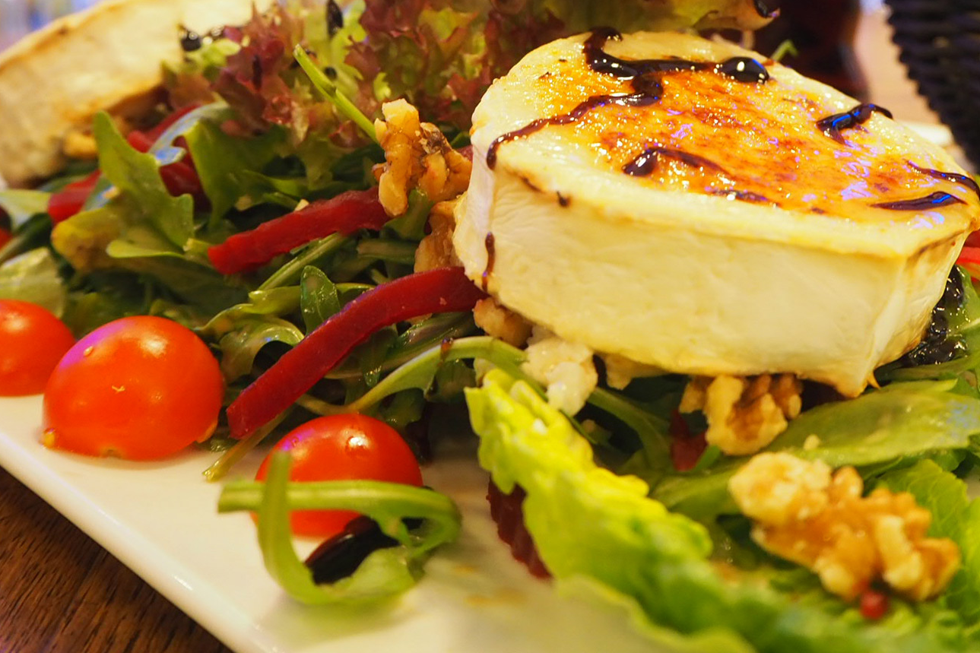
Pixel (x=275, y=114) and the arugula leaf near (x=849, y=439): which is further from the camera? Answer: Pixel (x=275, y=114)
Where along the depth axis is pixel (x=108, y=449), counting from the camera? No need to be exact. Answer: 0.23 metres
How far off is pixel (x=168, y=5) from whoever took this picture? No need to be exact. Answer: 0.34 metres
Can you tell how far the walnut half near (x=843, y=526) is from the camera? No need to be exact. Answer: 0.19 metres
